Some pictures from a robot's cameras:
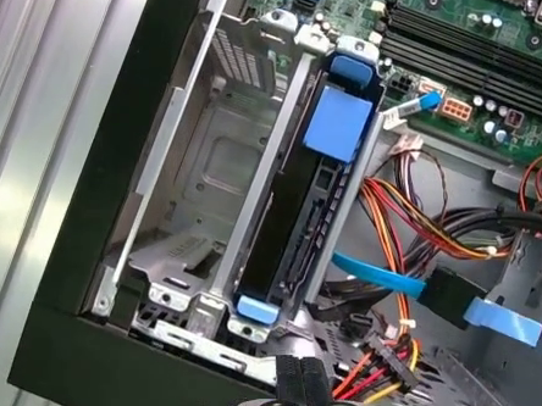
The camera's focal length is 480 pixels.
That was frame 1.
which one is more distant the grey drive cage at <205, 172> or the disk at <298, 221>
The grey drive cage
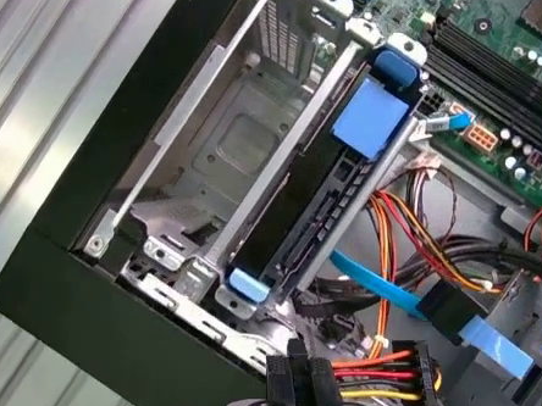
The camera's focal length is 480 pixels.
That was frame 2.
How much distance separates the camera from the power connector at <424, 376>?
171mm
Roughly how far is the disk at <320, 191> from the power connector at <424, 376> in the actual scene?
78mm
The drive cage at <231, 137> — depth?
347mm
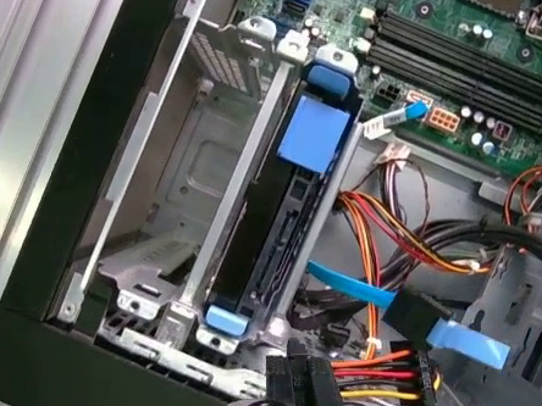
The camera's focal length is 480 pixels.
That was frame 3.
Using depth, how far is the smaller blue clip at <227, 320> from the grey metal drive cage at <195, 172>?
175mm
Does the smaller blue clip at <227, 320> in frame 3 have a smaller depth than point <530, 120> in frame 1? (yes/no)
Yes
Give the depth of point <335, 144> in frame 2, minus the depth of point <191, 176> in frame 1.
-154mm
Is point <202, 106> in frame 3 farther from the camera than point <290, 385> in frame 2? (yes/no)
Yes
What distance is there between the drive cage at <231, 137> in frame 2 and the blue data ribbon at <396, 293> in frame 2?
170mm
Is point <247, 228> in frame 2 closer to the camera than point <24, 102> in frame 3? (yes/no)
Yes
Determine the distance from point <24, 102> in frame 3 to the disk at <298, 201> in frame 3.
259mm
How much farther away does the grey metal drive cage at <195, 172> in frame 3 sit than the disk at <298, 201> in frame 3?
150mm
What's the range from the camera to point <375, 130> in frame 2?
192mm
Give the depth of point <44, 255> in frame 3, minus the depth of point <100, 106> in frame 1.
-175mm
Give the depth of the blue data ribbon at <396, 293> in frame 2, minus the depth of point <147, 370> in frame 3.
50mm
